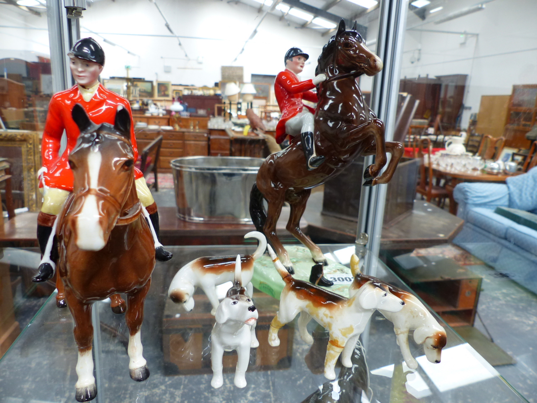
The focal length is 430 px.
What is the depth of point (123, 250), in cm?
24.1
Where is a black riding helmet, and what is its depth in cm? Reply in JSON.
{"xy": [88, 50], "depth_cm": 26.4}
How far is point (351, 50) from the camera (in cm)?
30.9
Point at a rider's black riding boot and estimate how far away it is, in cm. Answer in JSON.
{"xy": [43, 241], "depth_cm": 28.1}
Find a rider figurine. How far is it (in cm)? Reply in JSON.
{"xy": [58, 164], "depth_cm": 27.8}
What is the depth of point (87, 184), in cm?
19.8
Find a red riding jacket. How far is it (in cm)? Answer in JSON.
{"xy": [66, 122], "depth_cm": 27.7}
